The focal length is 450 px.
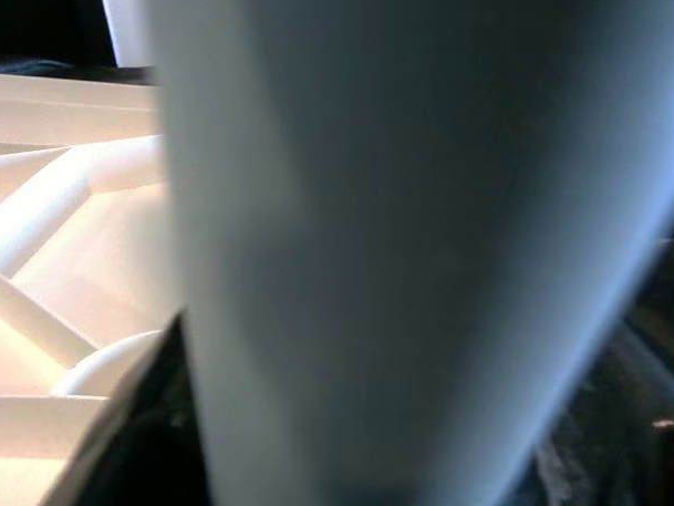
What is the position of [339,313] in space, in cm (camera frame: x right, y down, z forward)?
(0.0, 0.7, 5.2)

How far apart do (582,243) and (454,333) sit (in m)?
0.021

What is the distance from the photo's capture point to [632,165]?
6.7 centimetres

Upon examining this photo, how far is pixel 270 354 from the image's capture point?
6.1 centimetres

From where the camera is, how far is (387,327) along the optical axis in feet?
0.172

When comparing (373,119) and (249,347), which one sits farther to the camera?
(249,347)

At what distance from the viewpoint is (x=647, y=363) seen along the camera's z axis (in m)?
0.060

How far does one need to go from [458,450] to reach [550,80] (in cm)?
5.0

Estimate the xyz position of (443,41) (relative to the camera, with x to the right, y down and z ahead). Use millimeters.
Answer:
(10, -20, 41)

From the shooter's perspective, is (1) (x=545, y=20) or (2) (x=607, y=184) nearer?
(1) (x=545, y=20)

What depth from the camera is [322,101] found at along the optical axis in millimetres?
42

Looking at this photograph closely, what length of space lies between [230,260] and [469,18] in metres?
0.062

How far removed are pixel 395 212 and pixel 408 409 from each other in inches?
1.09

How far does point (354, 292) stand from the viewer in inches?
1.98

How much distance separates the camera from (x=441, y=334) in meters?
0.054

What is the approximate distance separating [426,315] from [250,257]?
23 millimetres

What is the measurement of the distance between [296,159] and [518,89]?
0.027 m

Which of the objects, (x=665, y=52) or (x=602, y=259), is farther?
(x=602, y=259)

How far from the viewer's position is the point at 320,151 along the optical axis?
1.62 inches

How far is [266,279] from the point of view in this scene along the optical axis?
2.10 inches

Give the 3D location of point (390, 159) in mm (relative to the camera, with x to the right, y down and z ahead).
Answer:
(5, -9, 43)
